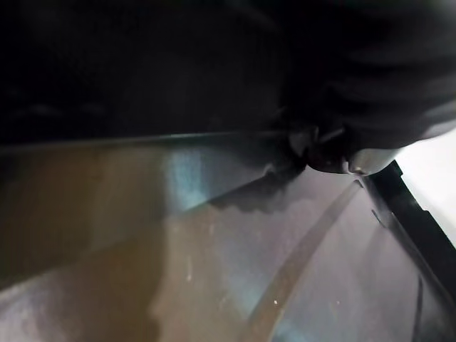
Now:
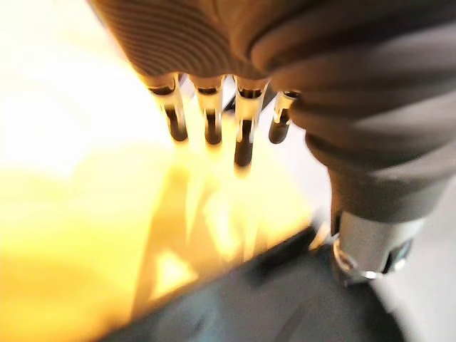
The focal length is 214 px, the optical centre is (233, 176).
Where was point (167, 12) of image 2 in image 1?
moved
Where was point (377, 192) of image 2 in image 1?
on the gripper
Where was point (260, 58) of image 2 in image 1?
moved
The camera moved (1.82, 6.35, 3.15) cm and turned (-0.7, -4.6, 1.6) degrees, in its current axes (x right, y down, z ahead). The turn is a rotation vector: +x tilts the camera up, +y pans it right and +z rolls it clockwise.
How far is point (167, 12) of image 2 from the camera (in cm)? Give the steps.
Match in image 1: it moved, so can't triangulate
Depth by eye ≈ 6.2 cm
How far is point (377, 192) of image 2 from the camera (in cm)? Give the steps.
Match in image 1: it moves with the camera, so can't triangulate
Depth by eye ≈ 5.3 cm
